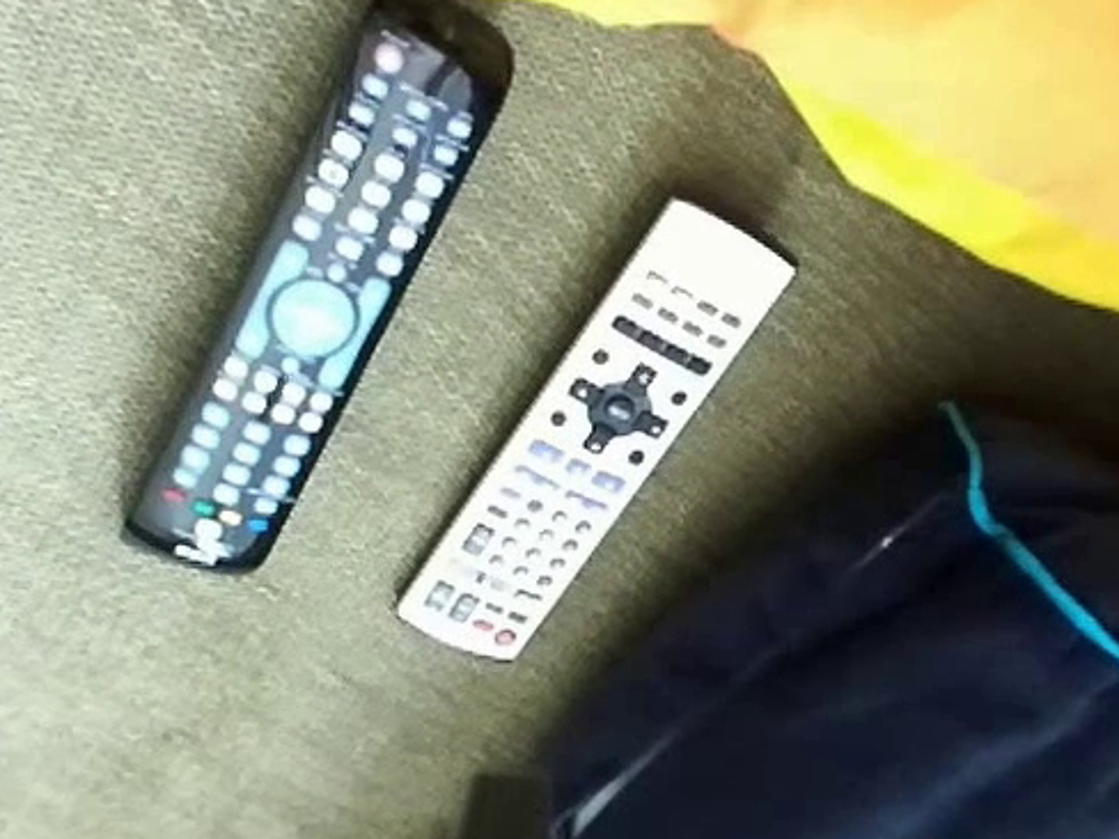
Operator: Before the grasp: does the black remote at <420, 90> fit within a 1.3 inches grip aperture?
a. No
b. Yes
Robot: a
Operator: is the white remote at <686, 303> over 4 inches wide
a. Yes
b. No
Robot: b
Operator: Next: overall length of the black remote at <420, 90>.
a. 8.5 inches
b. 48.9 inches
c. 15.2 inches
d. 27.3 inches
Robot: a
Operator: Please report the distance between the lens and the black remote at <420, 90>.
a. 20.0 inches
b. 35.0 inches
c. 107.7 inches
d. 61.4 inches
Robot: a
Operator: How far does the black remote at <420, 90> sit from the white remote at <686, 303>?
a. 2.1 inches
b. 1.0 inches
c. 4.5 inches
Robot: c
